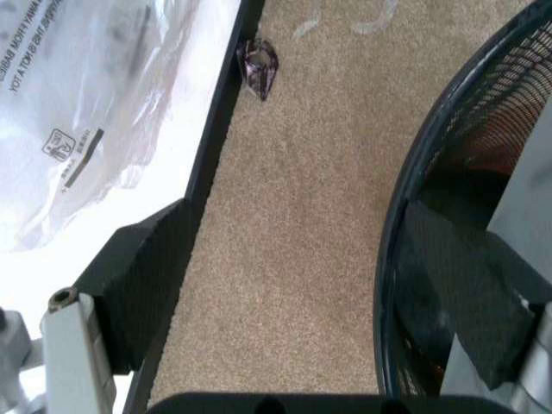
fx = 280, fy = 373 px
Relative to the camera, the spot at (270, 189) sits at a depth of 42.4 cm.
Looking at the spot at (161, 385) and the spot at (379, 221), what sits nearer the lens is the spot at (379, 221).
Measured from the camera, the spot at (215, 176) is 44.7 cm away.
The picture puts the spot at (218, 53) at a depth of 38.2 cm.
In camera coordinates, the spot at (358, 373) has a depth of 37.3 cm.
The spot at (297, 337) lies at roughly 39.8 cm from the camera.
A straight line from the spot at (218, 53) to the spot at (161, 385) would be 39.3 cm long.
